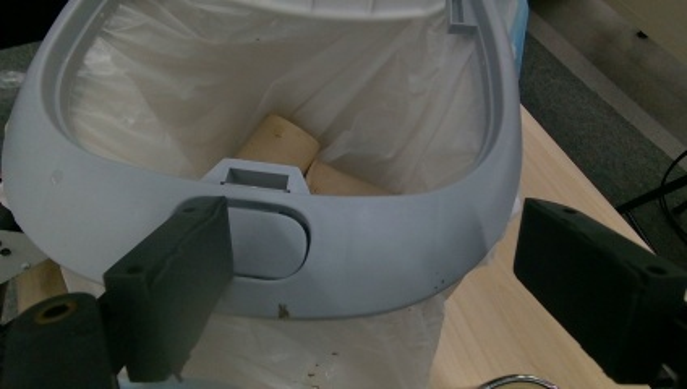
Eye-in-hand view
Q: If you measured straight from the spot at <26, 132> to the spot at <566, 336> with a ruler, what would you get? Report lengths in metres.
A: 0.421 m
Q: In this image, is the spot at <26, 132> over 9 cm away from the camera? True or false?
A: True
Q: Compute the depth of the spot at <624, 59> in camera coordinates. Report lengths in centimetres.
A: 152.8 cm
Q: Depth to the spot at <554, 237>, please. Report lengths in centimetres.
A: 8.2 cm
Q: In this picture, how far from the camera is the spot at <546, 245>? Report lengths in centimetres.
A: 8.5 cm
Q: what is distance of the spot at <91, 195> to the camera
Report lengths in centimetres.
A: 10.6 cm
